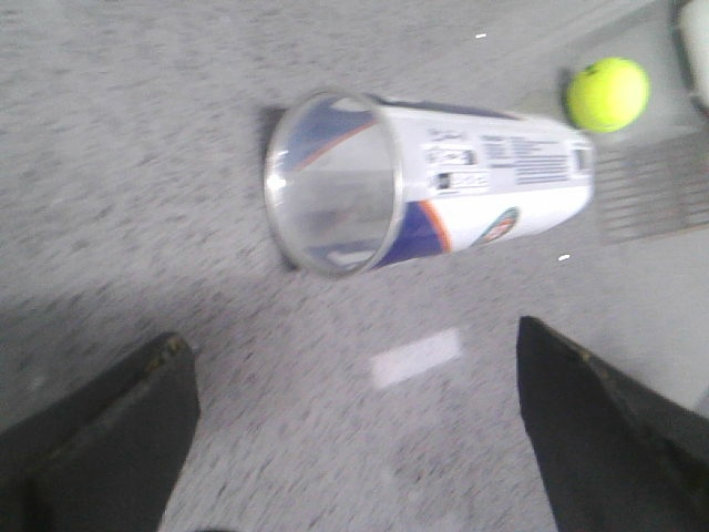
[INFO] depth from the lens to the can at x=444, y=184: 0.210 meters
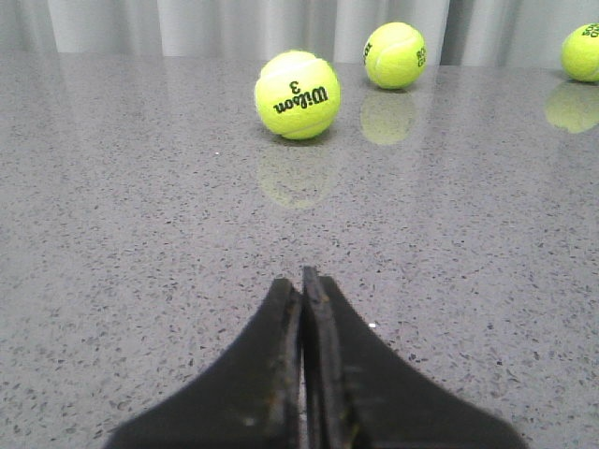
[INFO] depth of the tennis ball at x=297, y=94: 0.343 meters
